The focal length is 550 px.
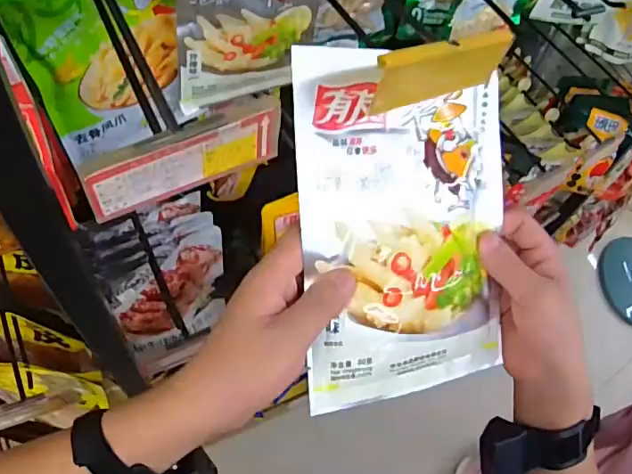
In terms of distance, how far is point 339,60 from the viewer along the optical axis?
324 mm

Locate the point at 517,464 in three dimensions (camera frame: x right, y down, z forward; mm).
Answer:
(160, 177, 381)

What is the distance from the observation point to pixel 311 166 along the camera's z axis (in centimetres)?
32.0

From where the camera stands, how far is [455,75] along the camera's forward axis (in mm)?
312

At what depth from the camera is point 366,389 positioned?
350mm

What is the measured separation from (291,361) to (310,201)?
9.4 cm

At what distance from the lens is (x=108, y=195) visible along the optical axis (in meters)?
0.25

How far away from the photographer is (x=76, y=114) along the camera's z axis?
1.645ft

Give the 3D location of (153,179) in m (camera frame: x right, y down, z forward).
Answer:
(-0.078, -0.027, 0.255)

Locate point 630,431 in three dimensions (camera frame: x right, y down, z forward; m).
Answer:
(0.779, 0.477, 1.121)

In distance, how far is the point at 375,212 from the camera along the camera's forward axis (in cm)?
33.2

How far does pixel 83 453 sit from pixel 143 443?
1.47 inches

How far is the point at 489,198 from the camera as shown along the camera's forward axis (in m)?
0.38

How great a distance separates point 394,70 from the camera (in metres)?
0.28
